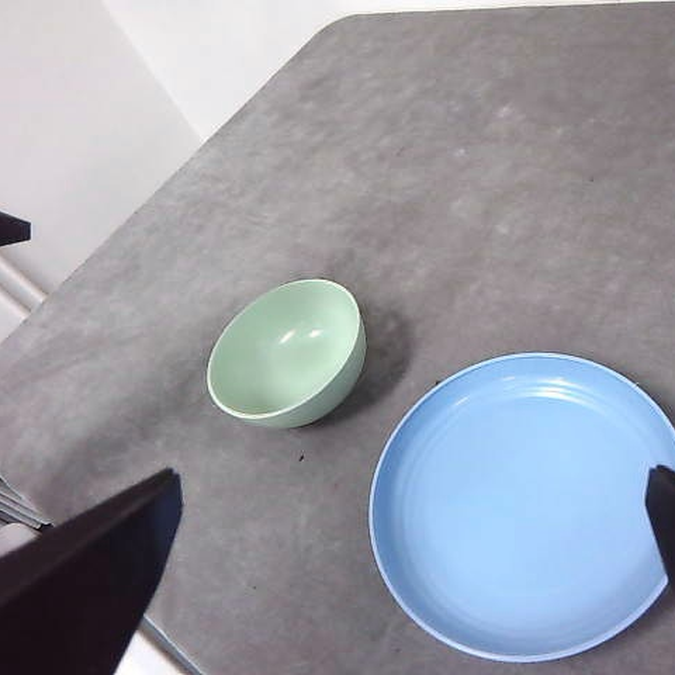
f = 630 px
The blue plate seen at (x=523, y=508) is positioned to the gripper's right.
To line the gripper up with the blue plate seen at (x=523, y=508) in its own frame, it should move 0.070 metres right and 0.177 metres down.
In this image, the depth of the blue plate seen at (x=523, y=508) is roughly 0.405 metres.
